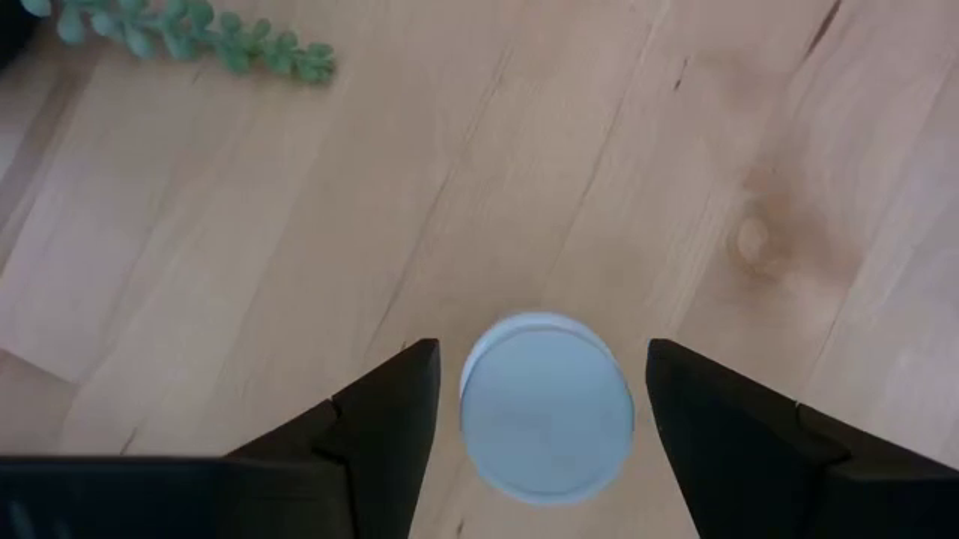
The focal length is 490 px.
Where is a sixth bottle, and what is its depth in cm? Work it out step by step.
Pixel: (543, 404)
Edge pixels: (543, 312), (550, 503)
Size in the image = sqrt((550 - 543)^2 + (503 - 312)^2) = 191 px
Physical size ≈ 3.9 cm
Distance from the camera = focal length * physical size / size in the image = 490 * 3.9 / 191 = 10.0 cm
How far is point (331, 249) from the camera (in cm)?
17.8
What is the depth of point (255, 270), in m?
0.180
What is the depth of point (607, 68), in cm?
17.5
